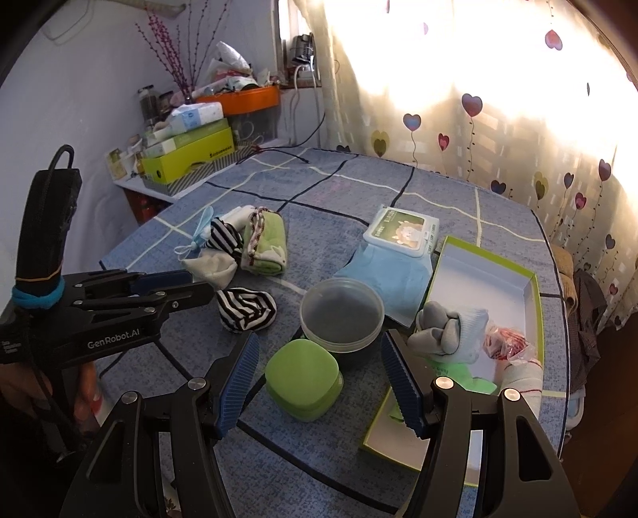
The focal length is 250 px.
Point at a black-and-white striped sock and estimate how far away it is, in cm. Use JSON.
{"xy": [244, 310], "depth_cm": 24.3}
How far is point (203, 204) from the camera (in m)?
0.457
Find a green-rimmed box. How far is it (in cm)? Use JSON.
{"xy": [470, 275], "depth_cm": 28.9}
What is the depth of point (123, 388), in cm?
18.6
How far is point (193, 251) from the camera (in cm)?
34.7
